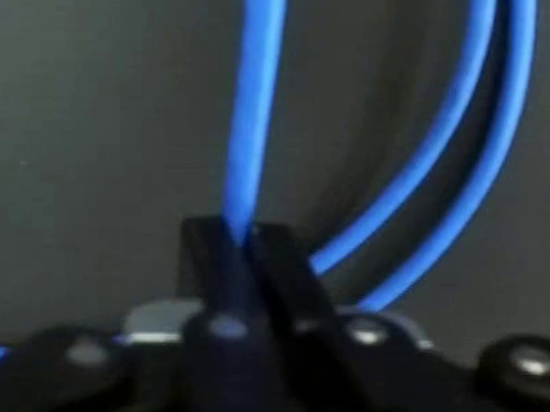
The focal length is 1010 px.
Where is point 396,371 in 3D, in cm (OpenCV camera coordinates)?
(1.4, 1.9, 12.5)

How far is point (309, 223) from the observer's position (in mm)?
306

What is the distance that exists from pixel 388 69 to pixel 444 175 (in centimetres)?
3.7

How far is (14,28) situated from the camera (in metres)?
0.262

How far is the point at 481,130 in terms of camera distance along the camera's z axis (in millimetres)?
287

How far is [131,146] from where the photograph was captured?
0.287m

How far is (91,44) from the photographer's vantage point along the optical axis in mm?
267

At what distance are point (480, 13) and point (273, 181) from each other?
7.4 cm

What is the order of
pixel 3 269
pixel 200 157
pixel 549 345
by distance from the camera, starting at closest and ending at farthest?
pixel 549 345 < pixel 200 157 < pixel 3 269

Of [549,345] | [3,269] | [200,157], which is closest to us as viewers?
[549,345]

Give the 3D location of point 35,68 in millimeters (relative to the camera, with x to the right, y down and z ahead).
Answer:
(-65, -38, 270)

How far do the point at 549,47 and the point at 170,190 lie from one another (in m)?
0.107

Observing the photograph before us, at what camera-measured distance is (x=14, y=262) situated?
309 mm

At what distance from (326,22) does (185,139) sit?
0.051m

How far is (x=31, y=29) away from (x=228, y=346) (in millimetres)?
162

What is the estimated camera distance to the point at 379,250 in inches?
12.13

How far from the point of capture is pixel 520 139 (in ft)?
0.957

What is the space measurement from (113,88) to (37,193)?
0.143 ft

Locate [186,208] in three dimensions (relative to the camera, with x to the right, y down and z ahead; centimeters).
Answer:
(-2.6, 0.1, 30.1)

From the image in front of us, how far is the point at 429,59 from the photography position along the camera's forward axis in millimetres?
275

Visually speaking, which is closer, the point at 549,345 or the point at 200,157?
the point at 549,345

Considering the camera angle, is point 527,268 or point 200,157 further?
point 527,268

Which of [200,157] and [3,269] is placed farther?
[3,269]
